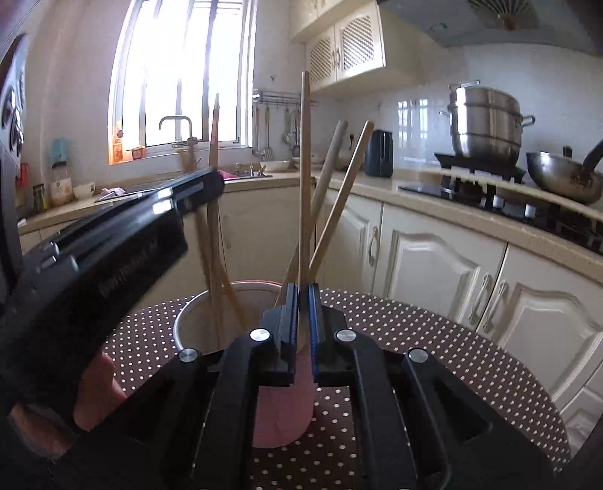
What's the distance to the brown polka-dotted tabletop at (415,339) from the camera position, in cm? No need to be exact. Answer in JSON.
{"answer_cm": 23}
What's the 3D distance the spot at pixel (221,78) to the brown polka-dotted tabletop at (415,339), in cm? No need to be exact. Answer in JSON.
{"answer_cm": 168}
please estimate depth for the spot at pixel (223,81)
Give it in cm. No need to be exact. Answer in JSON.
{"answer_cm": 126}
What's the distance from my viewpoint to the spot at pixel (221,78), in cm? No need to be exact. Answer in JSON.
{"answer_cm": 125}
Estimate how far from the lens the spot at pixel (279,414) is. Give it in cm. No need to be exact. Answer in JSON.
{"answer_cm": 10}
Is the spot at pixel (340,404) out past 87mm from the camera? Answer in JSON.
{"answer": true}
